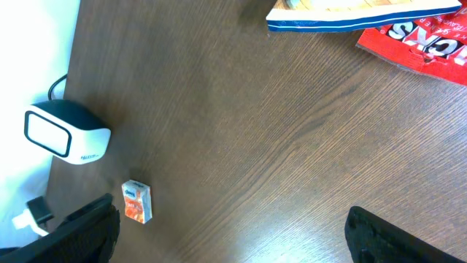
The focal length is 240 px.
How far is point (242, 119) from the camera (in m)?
0.328
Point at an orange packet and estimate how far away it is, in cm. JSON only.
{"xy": [136, 191], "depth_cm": 45.1}
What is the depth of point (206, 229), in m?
0.426
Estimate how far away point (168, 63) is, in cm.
35.4
